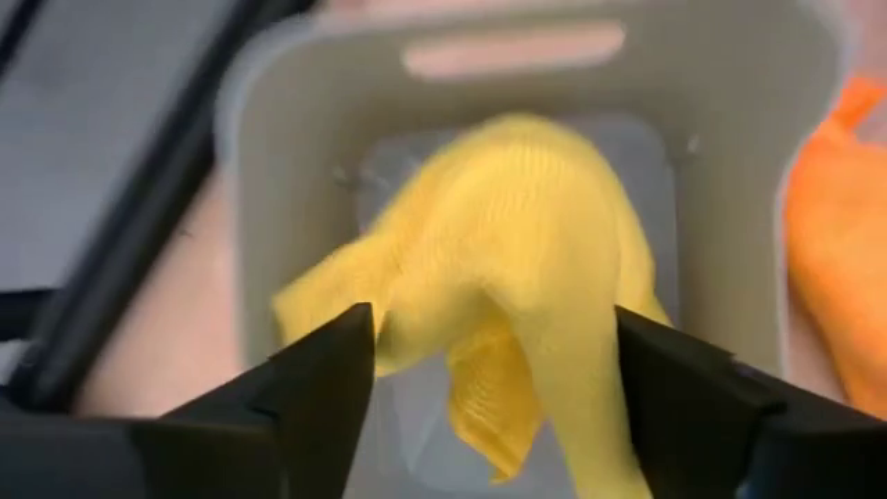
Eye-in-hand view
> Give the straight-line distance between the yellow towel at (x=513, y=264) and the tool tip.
0.9 inches
